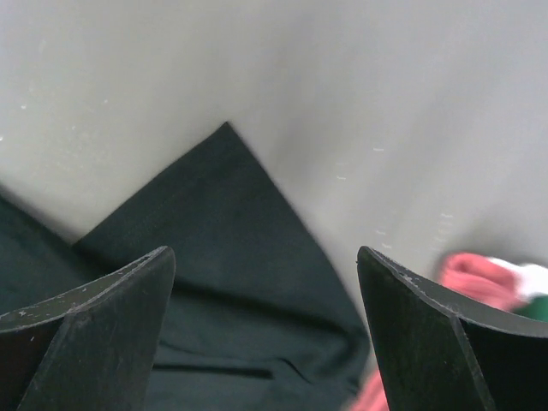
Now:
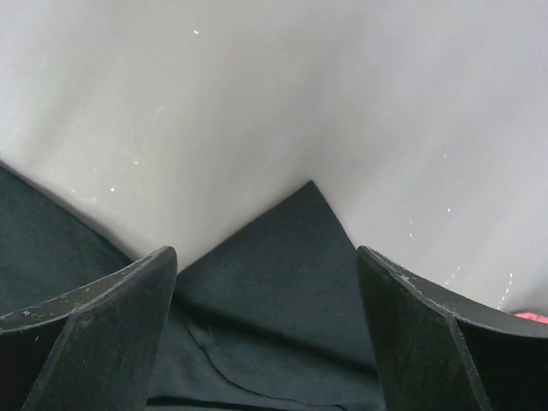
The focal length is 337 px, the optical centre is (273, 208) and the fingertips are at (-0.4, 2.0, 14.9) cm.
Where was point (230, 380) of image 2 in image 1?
[162, 339]
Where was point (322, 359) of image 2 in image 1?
[256, 311]
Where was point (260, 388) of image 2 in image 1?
[190, 343]
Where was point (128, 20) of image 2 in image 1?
out of view
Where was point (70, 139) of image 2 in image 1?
out of view
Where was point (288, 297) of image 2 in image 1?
[214, 249]
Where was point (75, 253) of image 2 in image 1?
out of view
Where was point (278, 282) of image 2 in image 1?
[202, 233]
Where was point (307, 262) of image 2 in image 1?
[231, 210]
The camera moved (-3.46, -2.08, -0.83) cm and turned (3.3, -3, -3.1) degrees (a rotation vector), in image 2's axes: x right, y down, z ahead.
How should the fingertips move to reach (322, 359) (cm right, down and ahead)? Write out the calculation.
Same point in image 1: (256, 311)
Lens distortion: small
With the camera's turn undone = (256, 311) rotated by (-3.3, 3, 3.1) degrees = (267, 332)
Shift in x = 267 − 322 = -55 px
Pixels from centre = 267 − 273 = -6 px
Depth = (focal length × move right − pixels from centre × move ahead) ÷ shift = (337 × (-3.46) − (-6) × (-0.83)) ÷ (-55) = (-1166.02 − 4.98) ÷ (-55) = -1171 ÷ (-55) = 21.3 cm
Right of the camera = (x − centre x) × depth ÷ focal length = (322 − 273) × 21.3 ÷ 337 = 3.1 cm
Down from the camera = (y − centre y) × depth ÷ focal length = (359 − 208) × 21.3 ÷ 337 = 9.5 cm
Offset = (right, down, depth) − fingertips = (3.1, 9.5, 21.3) − (-0.4, 2.0, 14.9) = (3.5, 7.5, 6.4) cm
Would closing now pinch that exact spot? no
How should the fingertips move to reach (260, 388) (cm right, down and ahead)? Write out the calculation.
Same point in image 1: (190, 343)
Lens distortion: small
With the camera's turn undone = (190, 343) rotated by (-3.3, 3, 3.1) degrees = (199, 360)
Shift in x = 199 − 260 = -61 px
Pixels from centre = 199 − 273 = -74 px
Depth = (focal length × move right − pixels from centre × move ahead) ÷ shift = (337 × (-3.46) − (-74) × (-0.83)) ÷ (-61) = (-1166.02 − 61.42) ÷ (-61) = -1227.44 ÷ (-61) = 20.1 cm
Right of the camera = (x − centre x) × depth ÷ focal length = (260 − 273) × 20.1 ÷ 337 = -0.8 cm
Down from the camera = (y − centre y) × depth ÷ focal length = (388 − 208) × 20.1 ÷ 337 = 10.7 cm
Offset = (right, down, depth) − fingertips = (-0.8, 10.7, 20.1) − (-0.4, 2.0, 14.9) = (-0.4, 8.7, 5.2) cm
Would closing now pinch that exact spot? no
